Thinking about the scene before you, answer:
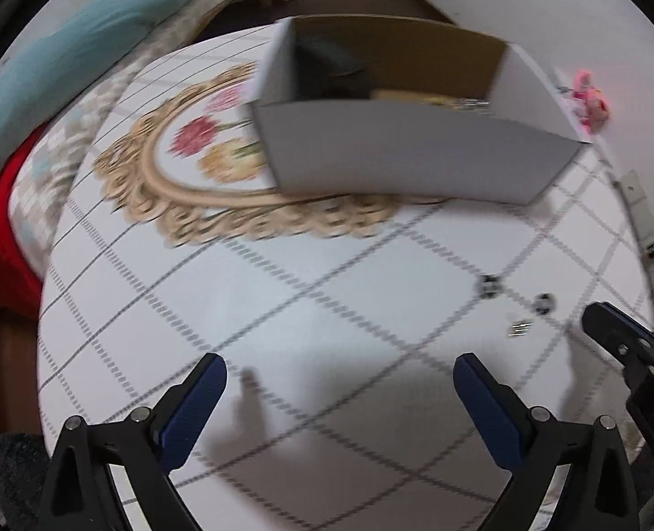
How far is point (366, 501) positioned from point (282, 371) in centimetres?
8.3

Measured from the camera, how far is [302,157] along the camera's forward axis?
5.16 inches

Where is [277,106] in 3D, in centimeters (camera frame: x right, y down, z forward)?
(-2.1, -6.5, 10.0)

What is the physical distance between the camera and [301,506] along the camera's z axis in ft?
0.34

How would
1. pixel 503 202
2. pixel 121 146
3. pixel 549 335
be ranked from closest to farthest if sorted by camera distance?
pixel 549 335 < pixel 503 202 < pixel 121 146

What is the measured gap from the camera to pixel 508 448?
0.05m

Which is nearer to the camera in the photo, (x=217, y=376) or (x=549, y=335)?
(x=217, y=376)

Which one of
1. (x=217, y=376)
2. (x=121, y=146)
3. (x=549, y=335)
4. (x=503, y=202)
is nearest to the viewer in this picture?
(x=217, y=376)

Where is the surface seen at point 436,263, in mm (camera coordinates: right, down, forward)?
(60, -2, 144)

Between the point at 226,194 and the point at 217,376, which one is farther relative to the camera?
the point at 226,194

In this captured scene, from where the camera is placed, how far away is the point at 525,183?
132 mm

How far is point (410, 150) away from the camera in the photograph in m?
0.12

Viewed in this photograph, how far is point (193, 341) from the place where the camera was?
0.446ft

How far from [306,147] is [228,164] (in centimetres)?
7.9

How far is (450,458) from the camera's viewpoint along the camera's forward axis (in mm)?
107

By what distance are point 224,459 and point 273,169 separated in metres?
0.16

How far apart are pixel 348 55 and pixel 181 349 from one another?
206 mm

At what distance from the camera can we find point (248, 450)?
0.12m

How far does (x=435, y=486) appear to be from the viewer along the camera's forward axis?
10.2cm

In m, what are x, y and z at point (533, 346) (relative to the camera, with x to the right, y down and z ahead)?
(0.119, 0.046, 0.123)

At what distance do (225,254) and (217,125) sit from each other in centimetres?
11.9

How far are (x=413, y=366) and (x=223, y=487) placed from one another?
0.405ft
